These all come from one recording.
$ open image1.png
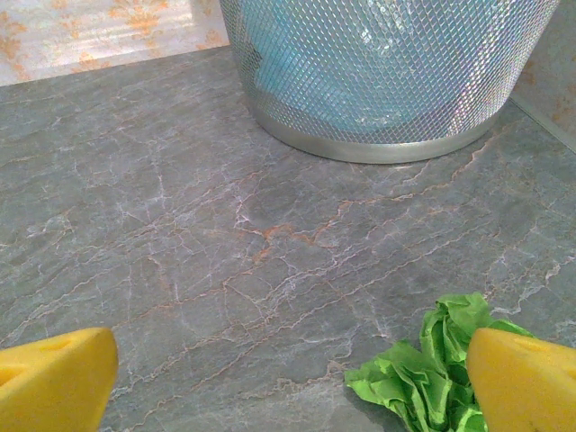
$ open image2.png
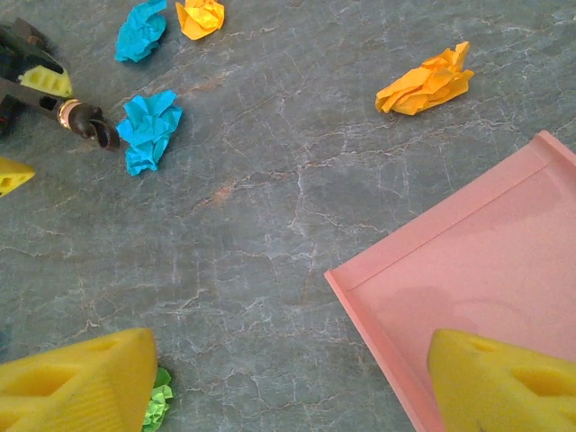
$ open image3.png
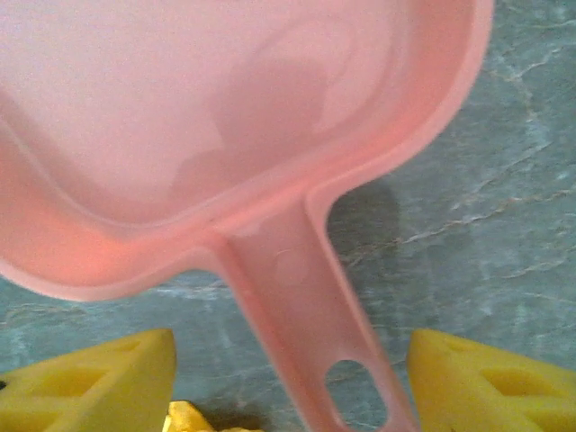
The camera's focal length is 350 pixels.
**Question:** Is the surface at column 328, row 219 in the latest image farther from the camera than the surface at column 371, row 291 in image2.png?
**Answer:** No

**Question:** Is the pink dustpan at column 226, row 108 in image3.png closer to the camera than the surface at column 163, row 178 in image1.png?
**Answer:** Yes

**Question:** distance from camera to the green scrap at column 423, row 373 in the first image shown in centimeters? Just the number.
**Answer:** 12.7

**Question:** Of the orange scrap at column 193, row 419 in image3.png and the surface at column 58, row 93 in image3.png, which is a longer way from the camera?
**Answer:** orange scrap at column 193, row 419 in image3.png

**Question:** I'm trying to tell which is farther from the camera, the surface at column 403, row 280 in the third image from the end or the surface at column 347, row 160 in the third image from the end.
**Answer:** surface at column 347, row 160 in the third image from the end

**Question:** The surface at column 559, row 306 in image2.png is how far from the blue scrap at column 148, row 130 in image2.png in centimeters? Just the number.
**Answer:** 28.4

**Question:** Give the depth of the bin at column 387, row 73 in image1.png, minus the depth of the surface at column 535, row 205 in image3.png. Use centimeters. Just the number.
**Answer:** 7.3

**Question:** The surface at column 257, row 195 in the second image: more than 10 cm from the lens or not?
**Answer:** Yes

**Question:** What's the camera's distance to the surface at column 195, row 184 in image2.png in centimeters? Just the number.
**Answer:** 27.5

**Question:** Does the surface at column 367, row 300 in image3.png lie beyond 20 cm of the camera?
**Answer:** No

